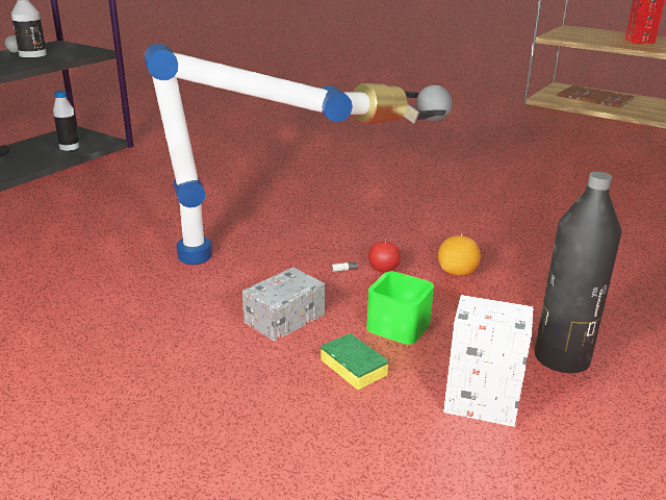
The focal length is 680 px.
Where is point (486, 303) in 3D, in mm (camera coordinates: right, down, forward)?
(211, 74, 940)

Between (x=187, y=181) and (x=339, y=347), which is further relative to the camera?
(x=187, y=181)

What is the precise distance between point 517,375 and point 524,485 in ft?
0.459

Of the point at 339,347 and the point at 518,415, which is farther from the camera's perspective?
the point at 339,347

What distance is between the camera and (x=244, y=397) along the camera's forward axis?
99.8 cm

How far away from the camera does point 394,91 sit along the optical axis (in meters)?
1.290

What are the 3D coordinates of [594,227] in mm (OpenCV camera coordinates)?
(366, -31, 954)

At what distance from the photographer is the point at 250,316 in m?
1.149

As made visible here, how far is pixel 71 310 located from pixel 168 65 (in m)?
0.457

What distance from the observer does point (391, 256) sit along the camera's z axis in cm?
129.9

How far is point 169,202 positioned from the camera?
1.609 meters

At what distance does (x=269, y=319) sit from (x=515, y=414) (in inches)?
16.14

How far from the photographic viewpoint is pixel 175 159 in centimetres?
125.4

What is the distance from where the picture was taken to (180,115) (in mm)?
1219

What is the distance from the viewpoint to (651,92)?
8.503ft

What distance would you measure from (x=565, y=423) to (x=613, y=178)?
1.023 m

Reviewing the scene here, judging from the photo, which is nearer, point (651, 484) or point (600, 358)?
point (651, 484)
